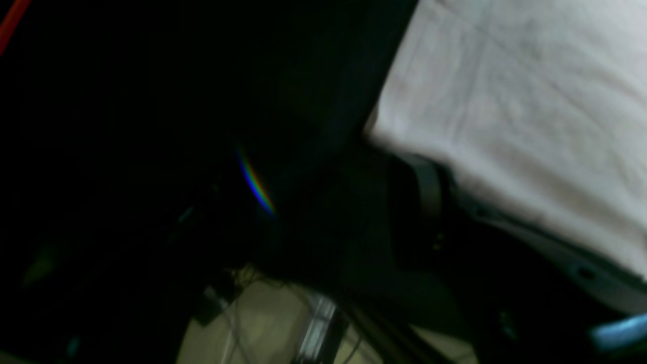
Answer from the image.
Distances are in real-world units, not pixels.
I want to know how far point (x=392, y=43) is from point (x=535, y=76).
Answer:
Around 9.9 cm.
Between point (x=573, y=191) and point (x=365, y=135), what's closest to the camera?
Answer:
Closer: point (x=365, y=135)
Nearer to camera: point (x=613, y=216), or point (x=316, y=63)?
Answer:
Looks like point (x=316, y=63).
